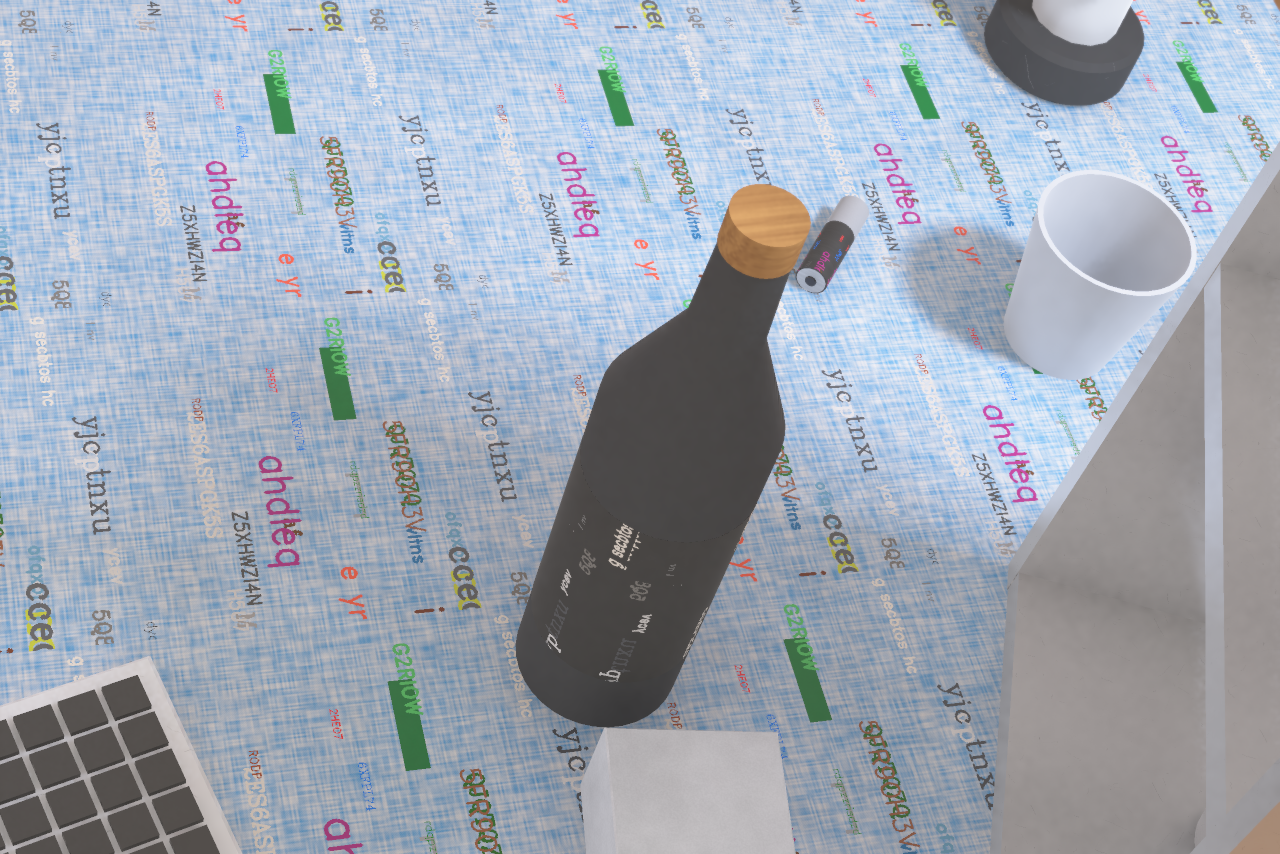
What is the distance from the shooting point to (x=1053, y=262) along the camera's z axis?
1.101 m

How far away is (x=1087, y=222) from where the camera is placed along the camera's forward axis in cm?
116.3

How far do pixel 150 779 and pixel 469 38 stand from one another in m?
0.507

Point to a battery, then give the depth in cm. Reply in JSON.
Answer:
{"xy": [832, 244], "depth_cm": 116.1}

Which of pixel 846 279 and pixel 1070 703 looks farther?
pixel 846 279

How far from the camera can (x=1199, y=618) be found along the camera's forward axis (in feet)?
3.481

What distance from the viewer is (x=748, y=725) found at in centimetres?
98.7

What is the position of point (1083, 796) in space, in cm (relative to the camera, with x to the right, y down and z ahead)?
(20.3, 16.9, 98.6)

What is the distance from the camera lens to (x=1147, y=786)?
3.271 ft

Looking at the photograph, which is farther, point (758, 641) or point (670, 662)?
point (758, 641)

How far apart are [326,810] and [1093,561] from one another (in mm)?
387

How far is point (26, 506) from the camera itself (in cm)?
97.3

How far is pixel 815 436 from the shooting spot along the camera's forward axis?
3.612ft

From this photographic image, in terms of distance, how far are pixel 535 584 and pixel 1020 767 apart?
9.47 inches

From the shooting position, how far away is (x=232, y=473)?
1.008m

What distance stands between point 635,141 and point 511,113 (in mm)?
71

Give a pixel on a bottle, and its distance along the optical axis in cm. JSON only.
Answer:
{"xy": [664, 481], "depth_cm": 82.5}

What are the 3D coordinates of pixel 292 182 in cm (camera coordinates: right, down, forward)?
(-18.2, -12.8, 112.7)

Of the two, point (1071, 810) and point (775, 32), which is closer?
point (1071, 810)
